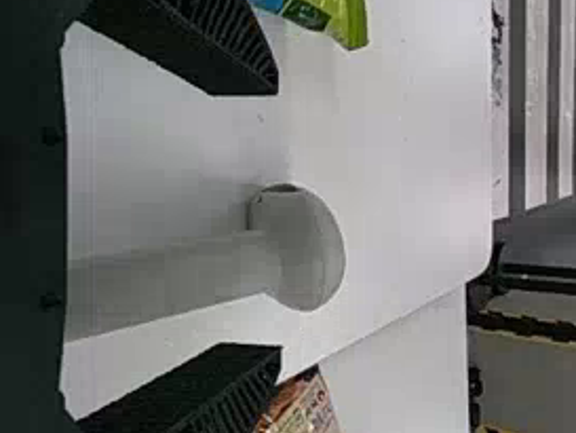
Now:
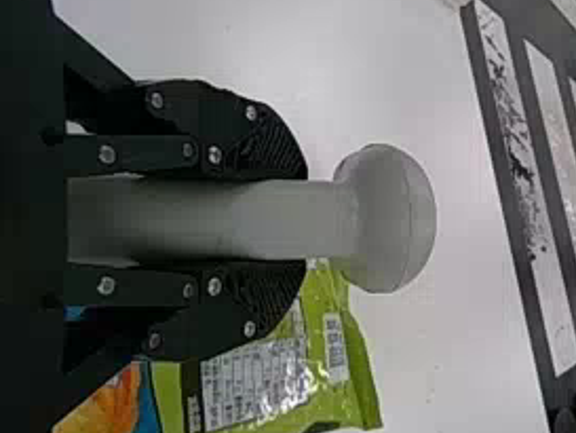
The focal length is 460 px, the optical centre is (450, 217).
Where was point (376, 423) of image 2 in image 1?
[360, 44]
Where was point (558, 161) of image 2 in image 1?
[530, 19]
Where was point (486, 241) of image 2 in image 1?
out of view
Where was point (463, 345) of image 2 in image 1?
[436, 65]
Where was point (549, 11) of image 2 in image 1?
out of view
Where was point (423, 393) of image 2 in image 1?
[395, 83]
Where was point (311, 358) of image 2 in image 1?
out of view
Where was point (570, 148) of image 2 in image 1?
[545, 10]
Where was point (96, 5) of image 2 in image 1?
out of view
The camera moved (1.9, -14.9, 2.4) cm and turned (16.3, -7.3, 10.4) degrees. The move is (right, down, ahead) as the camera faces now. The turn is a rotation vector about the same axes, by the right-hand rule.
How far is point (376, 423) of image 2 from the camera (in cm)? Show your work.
In image 1: (360, 44)
Lens distortion: small
Without the rotation = (360, 44) rotated by (-16.3, 7.3, -10.4) degrees = (407, 196)
Disparity in y = 196 - 423 = -227 px
Pixels from centre = 196 - 217 = -21 px
Depth = (focal length * move down - pixels from centre * move ahead) / disparity = (460 * (-14.9) - (-21) * 2.4) / (-227) = (-6854 - (-50.4)) / (-227) = -6803.6 / (-227) = 30.0 cm
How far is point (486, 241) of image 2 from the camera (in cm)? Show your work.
In image 1: out of view, so can't triangulate
Estimated depth: about 56.4 cm
